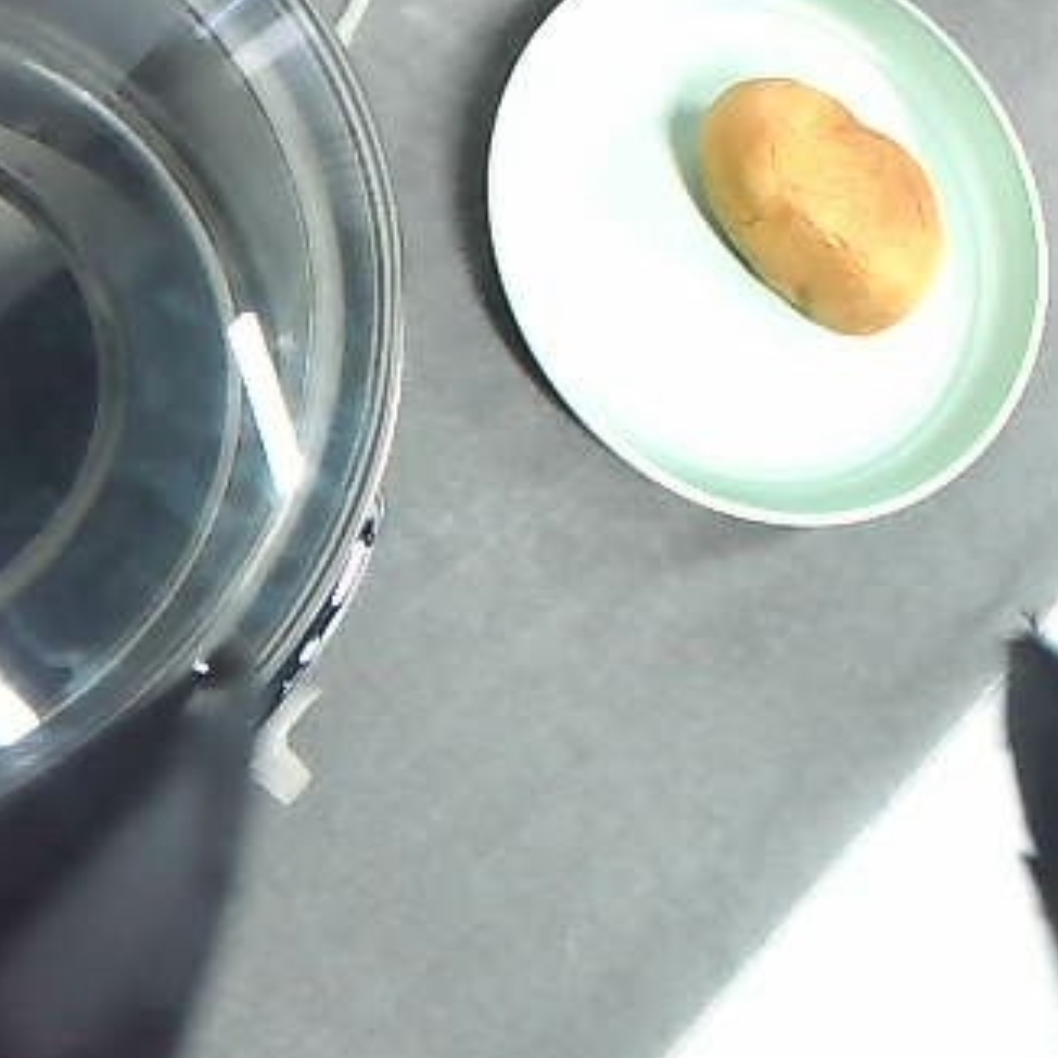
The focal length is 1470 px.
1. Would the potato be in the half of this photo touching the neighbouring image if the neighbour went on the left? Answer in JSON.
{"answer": "no"}
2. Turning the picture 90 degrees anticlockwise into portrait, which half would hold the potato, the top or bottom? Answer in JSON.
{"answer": "top"}
